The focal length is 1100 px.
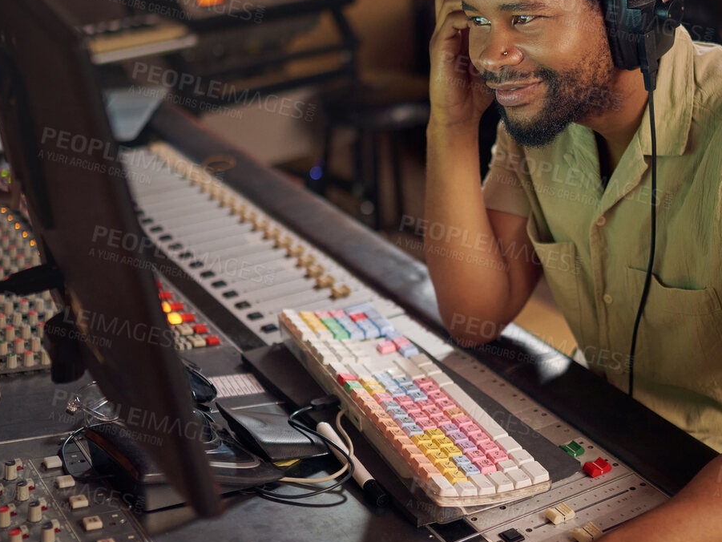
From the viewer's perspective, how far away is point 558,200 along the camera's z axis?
4.74 ft

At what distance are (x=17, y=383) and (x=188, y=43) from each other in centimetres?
168

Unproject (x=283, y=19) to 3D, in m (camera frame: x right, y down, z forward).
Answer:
(-0.22, -0.73, 3.21)

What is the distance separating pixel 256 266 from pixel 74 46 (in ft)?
2.85

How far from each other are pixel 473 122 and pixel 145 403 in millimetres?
722

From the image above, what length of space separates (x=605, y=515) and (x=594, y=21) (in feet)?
1.84

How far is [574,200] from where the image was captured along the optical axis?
142 cm

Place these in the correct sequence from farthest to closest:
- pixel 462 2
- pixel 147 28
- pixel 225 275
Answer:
pixel 147 28 → pixel 225 275 → pixel 462 2

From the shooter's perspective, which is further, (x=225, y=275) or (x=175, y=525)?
(x=225, y=275)

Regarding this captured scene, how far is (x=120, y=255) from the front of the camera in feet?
2.49

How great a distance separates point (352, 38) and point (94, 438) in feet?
7.88

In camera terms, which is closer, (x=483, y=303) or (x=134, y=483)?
(x=134, y=483)

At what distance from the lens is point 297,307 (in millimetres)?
1447

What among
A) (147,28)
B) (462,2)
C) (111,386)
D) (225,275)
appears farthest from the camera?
(147,28)

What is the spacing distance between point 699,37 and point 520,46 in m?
2.30

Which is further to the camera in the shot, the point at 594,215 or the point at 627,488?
the point at 594,215

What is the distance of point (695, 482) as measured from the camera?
99 cm

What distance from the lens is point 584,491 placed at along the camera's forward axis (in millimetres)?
1057

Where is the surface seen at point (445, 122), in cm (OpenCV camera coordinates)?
(11, -19, 143)

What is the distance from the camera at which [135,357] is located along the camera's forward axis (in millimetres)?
841

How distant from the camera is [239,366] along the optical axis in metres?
1.33

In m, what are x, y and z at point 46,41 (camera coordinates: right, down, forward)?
(-0.21, -0.15, 0.77)

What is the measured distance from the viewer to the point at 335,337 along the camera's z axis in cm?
129
